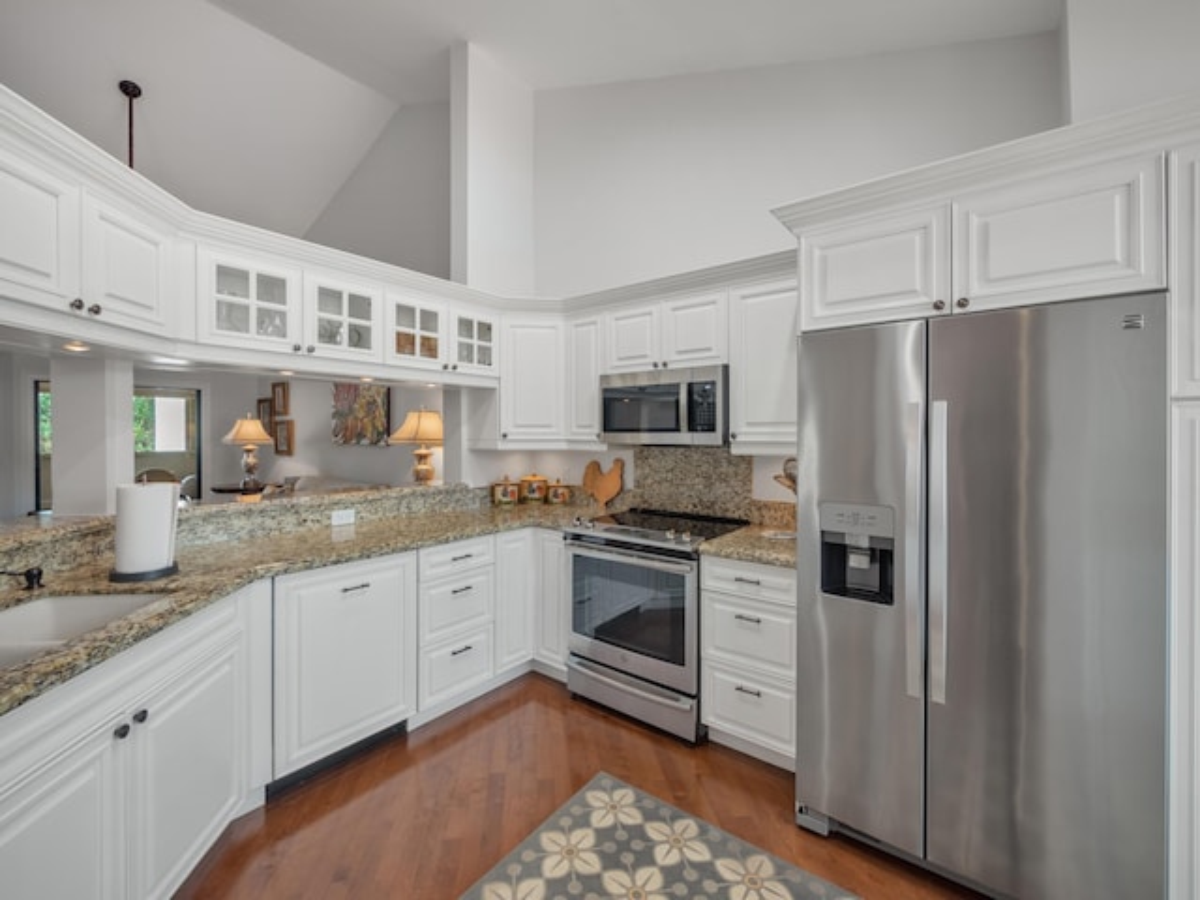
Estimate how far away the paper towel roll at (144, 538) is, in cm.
180.1
